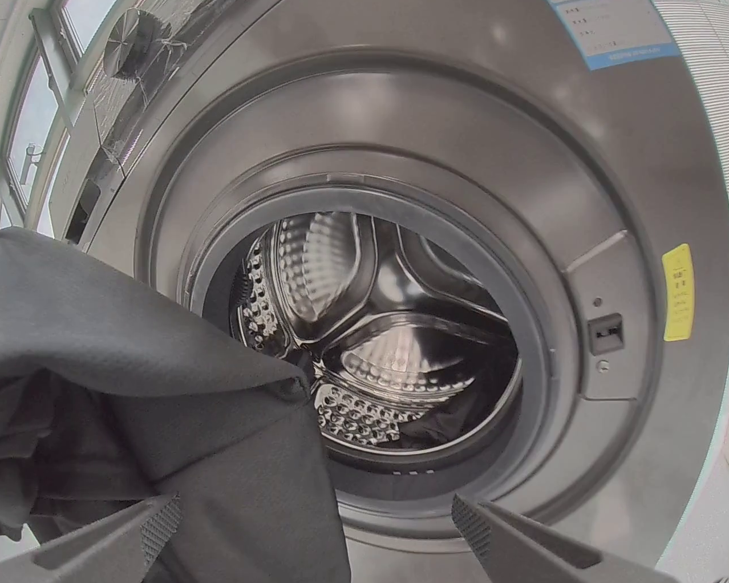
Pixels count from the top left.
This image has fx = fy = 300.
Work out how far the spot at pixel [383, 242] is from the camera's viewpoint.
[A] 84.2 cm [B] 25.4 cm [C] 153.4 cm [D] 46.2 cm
D
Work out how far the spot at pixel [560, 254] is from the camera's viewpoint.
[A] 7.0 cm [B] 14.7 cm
B
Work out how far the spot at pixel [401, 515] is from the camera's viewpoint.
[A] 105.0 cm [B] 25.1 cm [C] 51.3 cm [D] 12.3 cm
B
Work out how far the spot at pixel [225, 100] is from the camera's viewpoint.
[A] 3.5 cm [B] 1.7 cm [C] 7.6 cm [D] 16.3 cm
D
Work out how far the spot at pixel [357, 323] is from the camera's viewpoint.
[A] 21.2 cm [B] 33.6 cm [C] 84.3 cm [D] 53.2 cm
D
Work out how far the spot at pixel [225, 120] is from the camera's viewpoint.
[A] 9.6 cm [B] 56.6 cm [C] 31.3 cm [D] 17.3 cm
D
